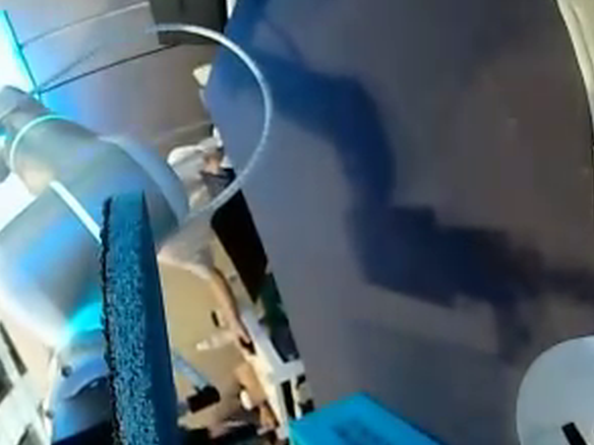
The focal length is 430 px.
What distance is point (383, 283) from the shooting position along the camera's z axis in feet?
1.725

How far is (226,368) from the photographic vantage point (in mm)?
2283

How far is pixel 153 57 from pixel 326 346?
5.685 feet

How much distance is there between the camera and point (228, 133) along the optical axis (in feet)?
2.965

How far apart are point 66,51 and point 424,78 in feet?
6.356

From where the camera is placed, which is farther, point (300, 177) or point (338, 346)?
point (338, 346)

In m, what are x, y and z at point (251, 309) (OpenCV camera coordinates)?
(-0.206, 0.396, 1.918)

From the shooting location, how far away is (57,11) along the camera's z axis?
1727 millimetres

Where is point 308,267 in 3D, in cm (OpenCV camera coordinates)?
(2.0, 7.7, 75.4)

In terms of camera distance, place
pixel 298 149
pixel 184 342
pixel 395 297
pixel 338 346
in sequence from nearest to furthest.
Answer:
pixel 395 297
pixel 298 149
pixel 338 346
pixel 184 342

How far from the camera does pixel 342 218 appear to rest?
0.574 meters

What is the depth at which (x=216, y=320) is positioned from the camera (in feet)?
6.585

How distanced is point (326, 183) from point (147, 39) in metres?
1.729

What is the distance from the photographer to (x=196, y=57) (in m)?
2.027

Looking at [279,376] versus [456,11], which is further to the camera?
[279,376]

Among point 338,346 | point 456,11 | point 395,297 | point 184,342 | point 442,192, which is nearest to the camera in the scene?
point 456,11

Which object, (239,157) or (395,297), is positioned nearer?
(395,297)

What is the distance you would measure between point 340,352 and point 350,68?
1.582 ft

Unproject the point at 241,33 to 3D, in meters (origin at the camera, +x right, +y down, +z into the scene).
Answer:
(-0.067, -0.301, 0.633)

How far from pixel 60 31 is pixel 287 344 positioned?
5.827ft

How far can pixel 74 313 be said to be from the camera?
29.1cm

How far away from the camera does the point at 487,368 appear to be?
369mm

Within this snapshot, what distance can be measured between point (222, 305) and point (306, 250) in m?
1.311
